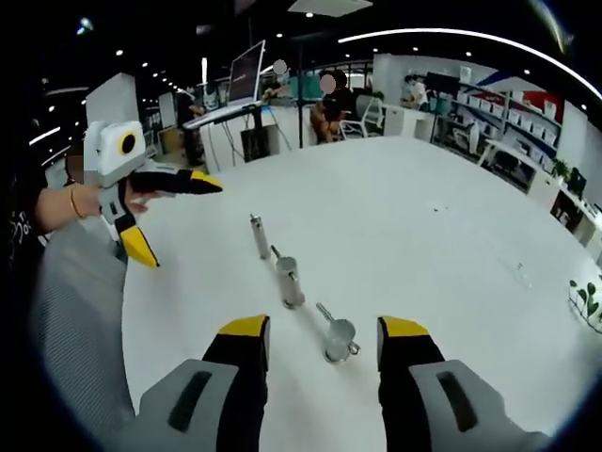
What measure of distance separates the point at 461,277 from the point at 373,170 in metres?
0.357

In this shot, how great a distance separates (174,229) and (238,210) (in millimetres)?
141

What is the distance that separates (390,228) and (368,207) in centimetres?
6.7

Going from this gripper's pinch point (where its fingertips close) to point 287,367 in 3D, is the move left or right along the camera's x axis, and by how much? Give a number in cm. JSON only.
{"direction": "left", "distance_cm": 2.9}

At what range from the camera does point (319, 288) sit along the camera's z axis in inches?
9.08

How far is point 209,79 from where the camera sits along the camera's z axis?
3.385 metres

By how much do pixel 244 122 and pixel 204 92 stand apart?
125.56 inches

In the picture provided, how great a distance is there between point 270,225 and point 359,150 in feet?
1.546

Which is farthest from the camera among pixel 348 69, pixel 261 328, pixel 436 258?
pixel 348 69

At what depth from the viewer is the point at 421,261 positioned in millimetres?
254

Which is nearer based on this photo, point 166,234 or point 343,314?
point 343,314

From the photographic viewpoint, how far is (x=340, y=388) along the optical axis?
0.140m

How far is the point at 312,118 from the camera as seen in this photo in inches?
80.40

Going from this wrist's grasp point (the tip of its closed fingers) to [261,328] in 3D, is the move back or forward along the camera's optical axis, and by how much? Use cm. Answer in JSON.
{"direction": "back", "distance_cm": 3.5}

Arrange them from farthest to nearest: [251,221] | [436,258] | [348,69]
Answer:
1. [348,69]
2. [436,258]
3. [251,221]

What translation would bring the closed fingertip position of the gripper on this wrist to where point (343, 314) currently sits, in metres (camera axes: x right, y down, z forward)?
(0.029, 0.030, 0.076)

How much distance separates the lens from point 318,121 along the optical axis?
2.029 m

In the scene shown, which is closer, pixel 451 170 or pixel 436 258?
pixel 436 258

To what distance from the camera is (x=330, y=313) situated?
0.204 meters

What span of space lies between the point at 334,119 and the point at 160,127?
4.229 meters

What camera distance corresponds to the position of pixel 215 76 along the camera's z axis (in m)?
3.425

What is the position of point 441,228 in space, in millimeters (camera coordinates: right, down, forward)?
(232, -3, 309)

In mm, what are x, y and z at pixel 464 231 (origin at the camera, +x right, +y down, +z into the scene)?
(285, 2, 301)

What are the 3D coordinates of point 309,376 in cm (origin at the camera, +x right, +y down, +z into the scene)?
(-0.4, 13.6, 15.1)

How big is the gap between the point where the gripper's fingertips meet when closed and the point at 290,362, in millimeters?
80

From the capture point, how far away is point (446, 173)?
511 mm

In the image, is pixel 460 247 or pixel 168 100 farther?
pixel 168 100
